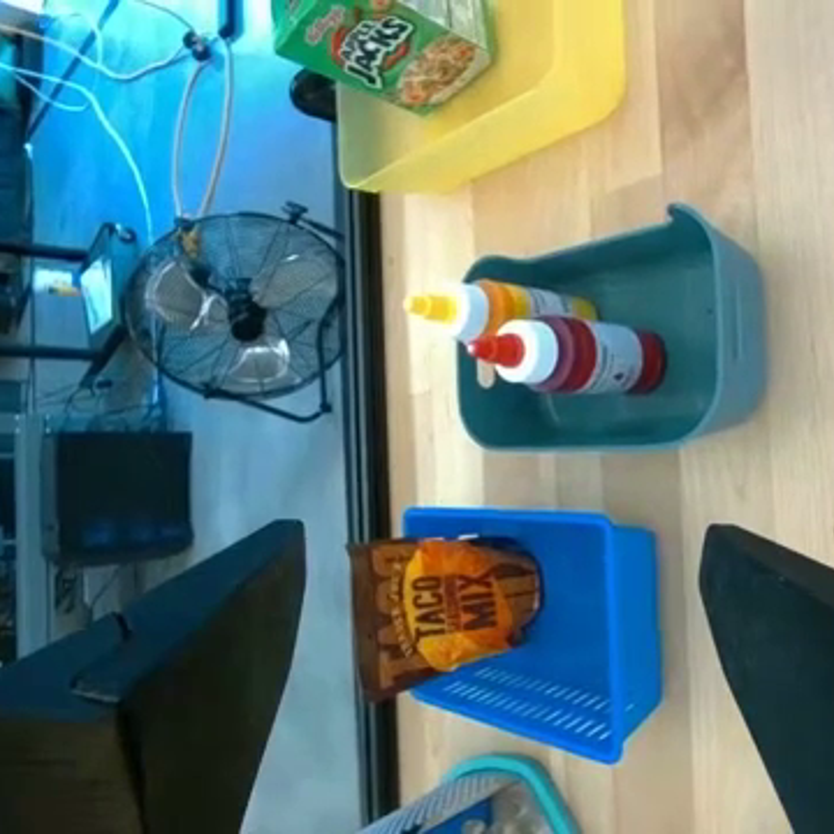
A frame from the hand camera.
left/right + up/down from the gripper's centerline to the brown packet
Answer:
To aim the arm at the brown packet, jog it 0.2 cm left and 17.1 cm down.
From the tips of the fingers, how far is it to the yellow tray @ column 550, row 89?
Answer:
The yellow tray @ column 550, row 89 sits 32.5 cm from the gripper's fingertips.
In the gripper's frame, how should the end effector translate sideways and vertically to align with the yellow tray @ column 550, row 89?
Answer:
Aligning the claw with the yellow tray @ column 550, row 89 in the gripper frame takes 4.8 cm right and 8.5 cm up.
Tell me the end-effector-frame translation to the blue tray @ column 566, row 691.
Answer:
From the current fingertip position, the blue tray @ column 566, row 691 is reached by moving 6.4 cm right, 22.5 cm down and 24.2 cm forward.
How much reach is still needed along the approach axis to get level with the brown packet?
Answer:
Projected onto the approach axis, the distance from the fingertips to the brown packet comes to 25.6 cm.
